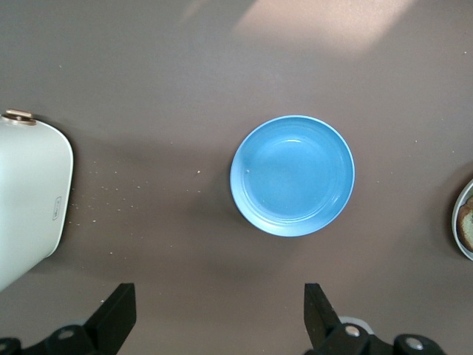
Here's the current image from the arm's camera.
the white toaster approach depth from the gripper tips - 20.2 centimeters
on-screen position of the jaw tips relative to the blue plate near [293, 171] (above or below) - below
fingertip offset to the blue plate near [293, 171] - right 9.8 centimeters, up 4.9 centimeters, forward 31.2 centimeters
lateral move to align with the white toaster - left 24.8 centimeters
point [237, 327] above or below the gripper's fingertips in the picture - below
